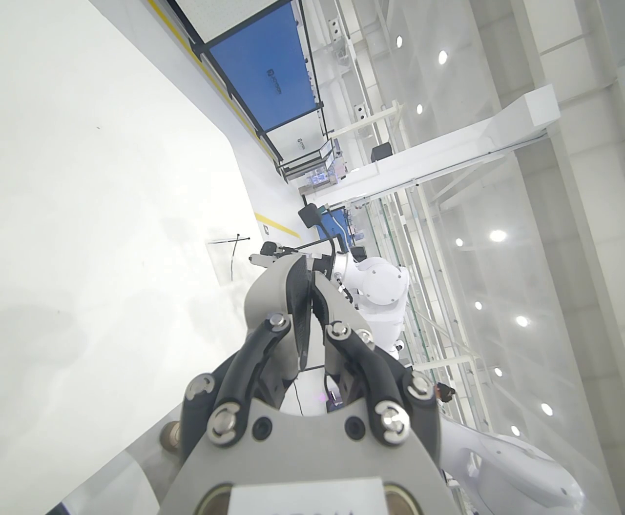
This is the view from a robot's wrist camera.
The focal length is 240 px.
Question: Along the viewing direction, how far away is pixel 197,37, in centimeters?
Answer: Close to 172.3 centimeters.

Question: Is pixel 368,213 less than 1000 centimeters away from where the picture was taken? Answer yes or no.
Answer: Yes.

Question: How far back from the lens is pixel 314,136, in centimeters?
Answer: 318.4 centimeters, roughly.

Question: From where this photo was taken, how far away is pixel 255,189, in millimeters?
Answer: It's about 2257 millimeters away.

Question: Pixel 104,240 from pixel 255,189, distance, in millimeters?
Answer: I'd say 2198 millimeters.

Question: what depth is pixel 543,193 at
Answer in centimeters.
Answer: Depth: 266.3 centimeters.

